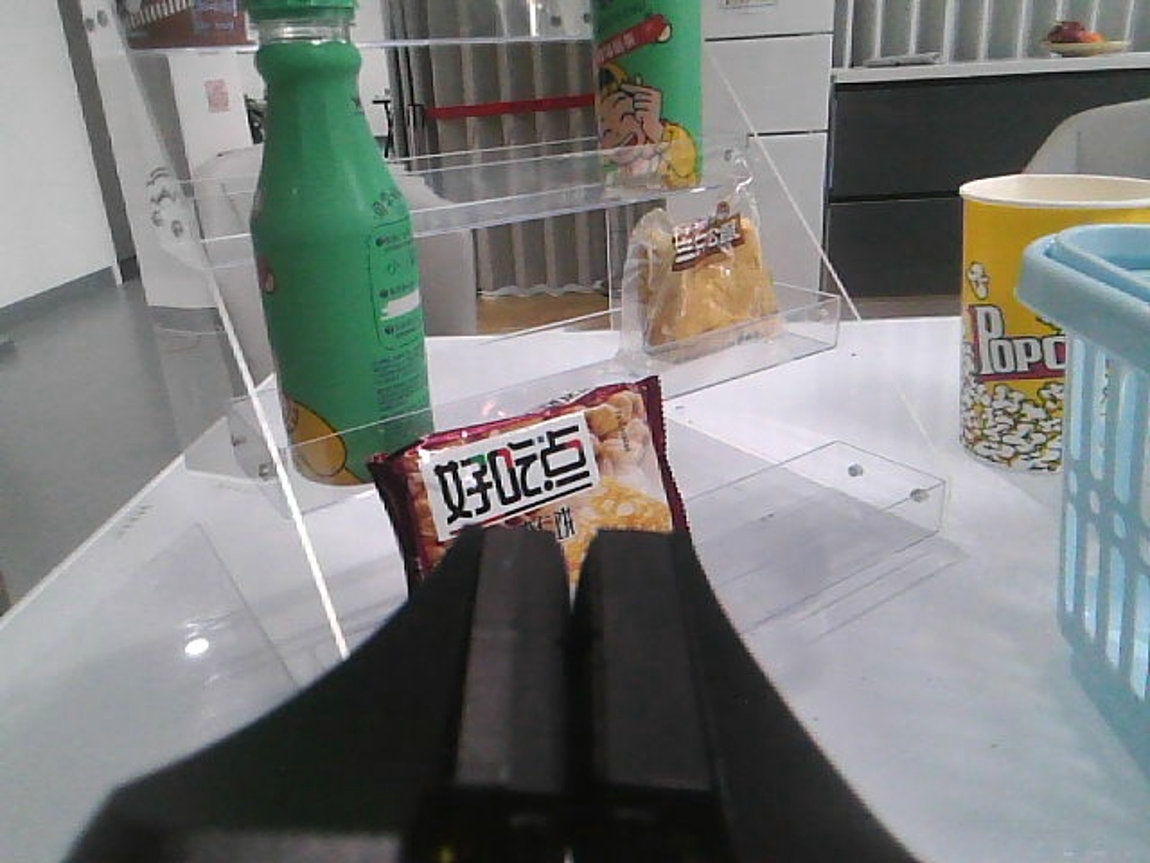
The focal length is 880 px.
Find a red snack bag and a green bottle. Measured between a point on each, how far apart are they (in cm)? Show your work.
Red snack bag: at (538, 477), depth ≈ 37.3 cm
Green bottle: at (336, 268), depth ≈ 35.1 cm
Gap in the image plane ≈ 11.6 cm
Depth gap = 37.3 − 35.1 = 2.2 cm
Straight-line distance = √(gap in the image plane² + depth gap²) = √(11.6² + 2.2²) = 11.8 cm
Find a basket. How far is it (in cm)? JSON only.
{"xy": [1096, 286], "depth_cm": 30.3}
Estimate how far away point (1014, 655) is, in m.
0.411
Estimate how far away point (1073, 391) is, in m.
0.356
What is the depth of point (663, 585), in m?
0.099
